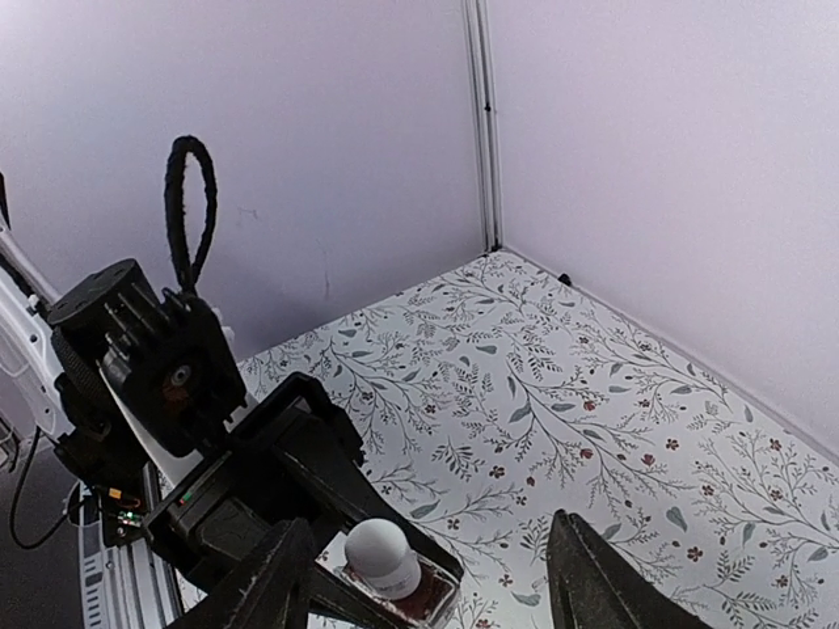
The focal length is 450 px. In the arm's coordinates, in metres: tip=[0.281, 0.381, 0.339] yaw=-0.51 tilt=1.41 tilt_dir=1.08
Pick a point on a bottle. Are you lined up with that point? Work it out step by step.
Bottle: at (383, 564)
Going straight down, the gripper lands at: (444, 594)
Gap right in the image ≈ -0.011 m
Gap up in the image ≈ -0.003 m
Image right, in the arm's axes = (cos(yaw), sin(yaw)) = (cos(-0.51), sin(-0.51)) = (0.873, -0.488)
Image up, in the arm's axes = (-sin(yaw), cos(yaw)) = (0.488, 0.873)
Move = gap right · image right + gap up · image up = -0.011 · (0.873, -0.488) + (-0.003) · (0.488, 0.873) = (-0.011, 0.003) m
Goal = tip + move = (0.281, 0.381) + (-0.011, 0.003) = (0.270, 0.384) m
Distance to move = √((-0.011)² + 0.003²) = 0.011 m
Lined up (within 0.02 m)? 0.011 < 0.02, so yes
